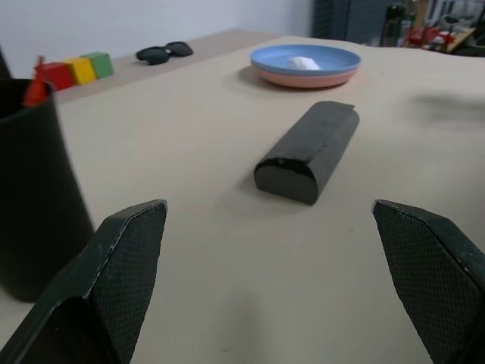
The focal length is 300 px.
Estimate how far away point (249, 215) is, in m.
0.25
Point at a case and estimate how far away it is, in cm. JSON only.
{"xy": [307, 152], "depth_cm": 26.0}
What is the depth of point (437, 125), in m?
0.37
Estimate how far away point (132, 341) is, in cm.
7.0
